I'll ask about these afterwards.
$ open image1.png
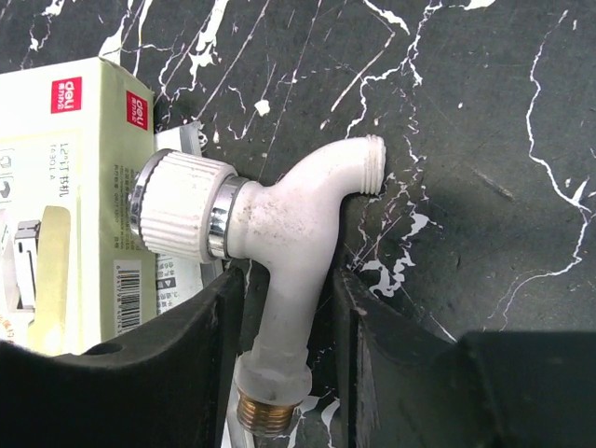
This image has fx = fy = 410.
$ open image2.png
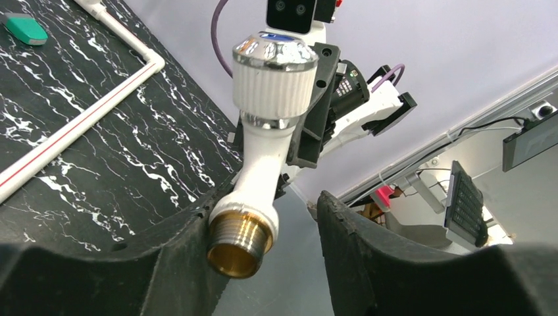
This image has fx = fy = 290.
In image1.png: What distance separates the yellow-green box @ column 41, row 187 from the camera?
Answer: about 142 millimetres
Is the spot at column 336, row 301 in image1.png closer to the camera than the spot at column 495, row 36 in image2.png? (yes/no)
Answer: yes
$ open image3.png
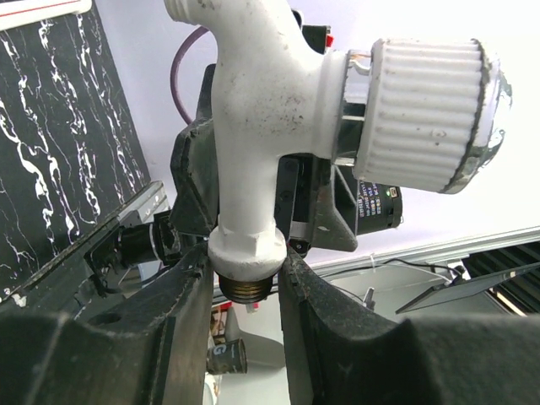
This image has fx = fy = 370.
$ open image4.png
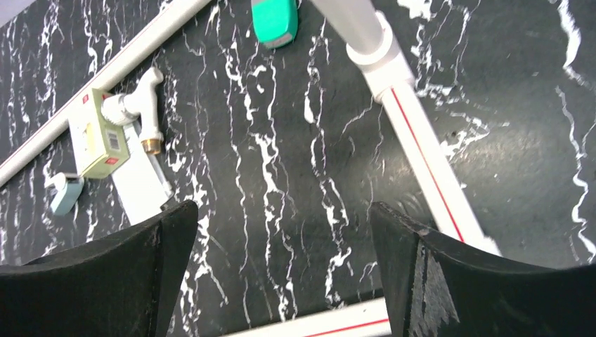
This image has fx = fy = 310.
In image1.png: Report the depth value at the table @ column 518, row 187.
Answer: about 136 millimetres
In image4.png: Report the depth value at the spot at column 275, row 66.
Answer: about 314 millimetres
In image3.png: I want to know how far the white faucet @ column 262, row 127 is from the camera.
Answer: about 95 millimetres
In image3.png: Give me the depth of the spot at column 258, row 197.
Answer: about 109 millimetres
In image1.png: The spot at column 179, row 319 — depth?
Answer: about 92 millimetres
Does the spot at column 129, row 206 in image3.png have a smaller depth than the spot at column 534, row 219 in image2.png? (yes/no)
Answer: yes
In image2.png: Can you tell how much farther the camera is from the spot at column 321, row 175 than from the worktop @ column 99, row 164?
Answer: about 445 millimetres
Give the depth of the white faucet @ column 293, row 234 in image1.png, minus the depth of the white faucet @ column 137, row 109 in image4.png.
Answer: -245 millimetres
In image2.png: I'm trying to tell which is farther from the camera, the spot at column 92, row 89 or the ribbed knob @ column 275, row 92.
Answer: the spot at column 92, row 89
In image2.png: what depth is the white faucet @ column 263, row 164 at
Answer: about 133 millimetres
